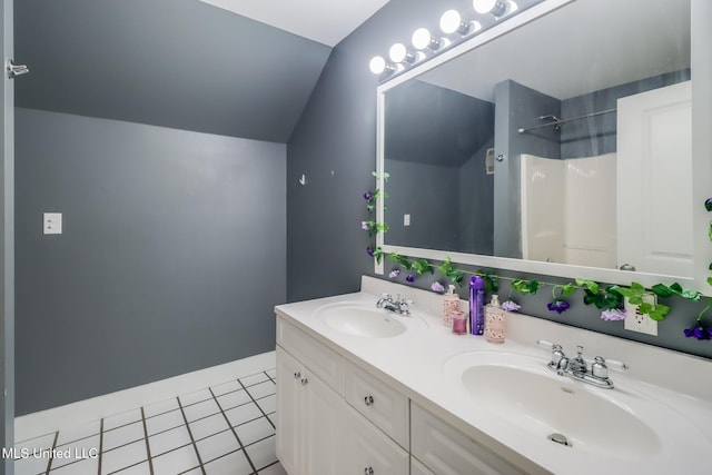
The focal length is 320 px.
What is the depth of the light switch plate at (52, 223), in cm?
186.2
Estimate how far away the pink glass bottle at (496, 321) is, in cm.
112.1
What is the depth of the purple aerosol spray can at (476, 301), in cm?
118.9
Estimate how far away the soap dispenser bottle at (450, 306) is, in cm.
128.0
